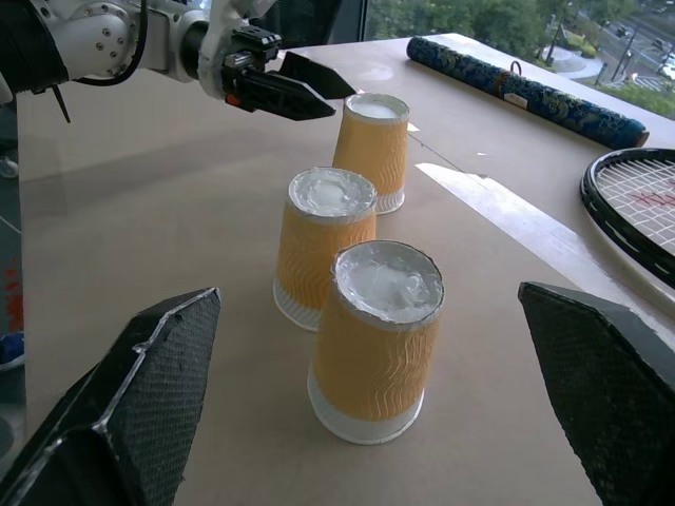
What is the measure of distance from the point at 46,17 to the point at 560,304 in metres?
0.349

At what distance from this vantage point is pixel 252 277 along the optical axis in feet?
0.983

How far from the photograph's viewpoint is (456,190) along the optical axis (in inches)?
16.19

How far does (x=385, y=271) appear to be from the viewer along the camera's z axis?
19.3cm

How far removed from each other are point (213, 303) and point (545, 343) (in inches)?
2.97

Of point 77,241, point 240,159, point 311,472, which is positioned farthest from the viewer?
point 240,159

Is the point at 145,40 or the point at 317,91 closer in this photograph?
the point at 145,40

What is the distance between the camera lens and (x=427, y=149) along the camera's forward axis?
47.6cm

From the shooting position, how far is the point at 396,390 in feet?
0.634

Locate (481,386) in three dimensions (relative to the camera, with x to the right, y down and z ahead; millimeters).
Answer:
(89, 80, 247)

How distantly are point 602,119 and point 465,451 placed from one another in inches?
18.74

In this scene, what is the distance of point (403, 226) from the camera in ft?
1.181

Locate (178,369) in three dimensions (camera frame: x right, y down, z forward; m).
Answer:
(-0.028, 0.022, 0.077)

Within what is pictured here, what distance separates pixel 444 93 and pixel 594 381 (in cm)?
61.5

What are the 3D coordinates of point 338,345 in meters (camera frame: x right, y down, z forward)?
(0.003, 0.042, 0.188)

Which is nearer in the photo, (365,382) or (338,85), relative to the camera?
(365,382)

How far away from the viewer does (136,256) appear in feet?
1.008

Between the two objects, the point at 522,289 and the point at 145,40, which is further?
the point at 145,40

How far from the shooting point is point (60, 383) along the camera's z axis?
0.230 meters

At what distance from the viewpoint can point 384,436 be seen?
216mm

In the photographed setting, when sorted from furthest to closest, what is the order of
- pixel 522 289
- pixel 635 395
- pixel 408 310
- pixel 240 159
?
pixel 240 159, pixel 408 310, pixel 522 289, pixel 635 395

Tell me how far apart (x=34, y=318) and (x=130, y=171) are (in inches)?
7.01

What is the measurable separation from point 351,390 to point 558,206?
1.040 ft
